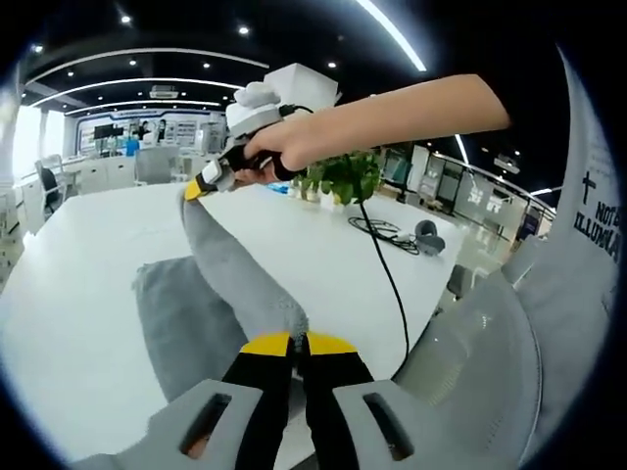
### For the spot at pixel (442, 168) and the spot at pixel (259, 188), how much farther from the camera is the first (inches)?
159.8

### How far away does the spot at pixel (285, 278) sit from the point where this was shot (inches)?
15.7

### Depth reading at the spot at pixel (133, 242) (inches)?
14.9

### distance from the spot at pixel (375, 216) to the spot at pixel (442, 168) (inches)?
236.9

